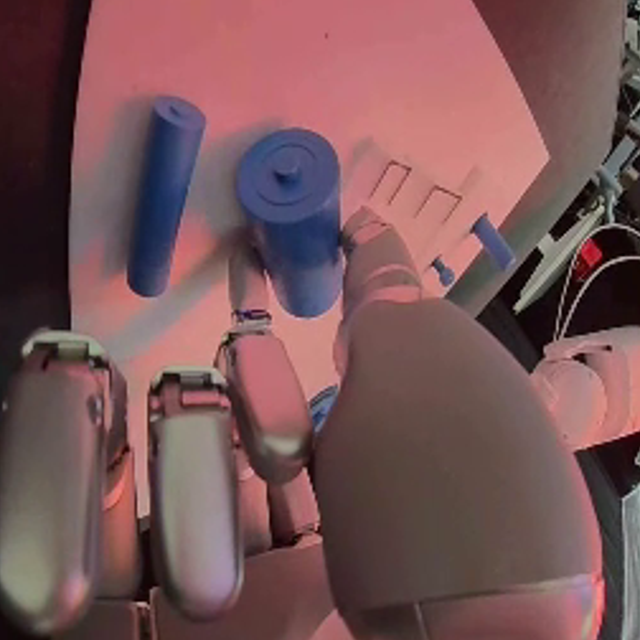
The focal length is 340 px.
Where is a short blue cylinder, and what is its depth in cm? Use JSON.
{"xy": [173, 135], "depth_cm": 7.2}
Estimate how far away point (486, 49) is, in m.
0.133
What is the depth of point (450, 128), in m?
0.161
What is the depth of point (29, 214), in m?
0.073
